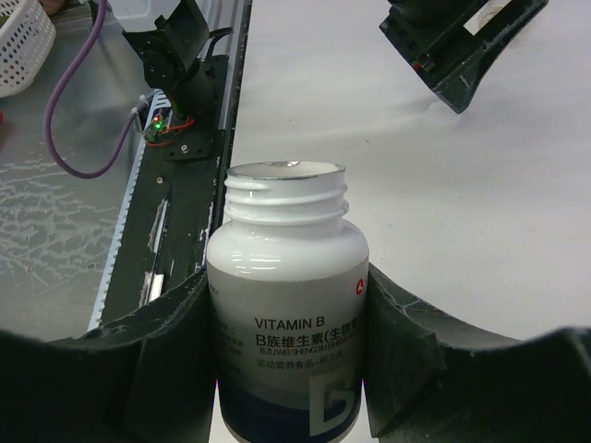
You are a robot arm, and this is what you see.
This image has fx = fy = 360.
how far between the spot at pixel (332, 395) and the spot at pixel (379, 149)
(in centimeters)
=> 36.4cm
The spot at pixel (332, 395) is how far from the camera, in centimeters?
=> 10.4cm
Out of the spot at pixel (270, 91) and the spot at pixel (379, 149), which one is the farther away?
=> the spot at pixel (270, 91)
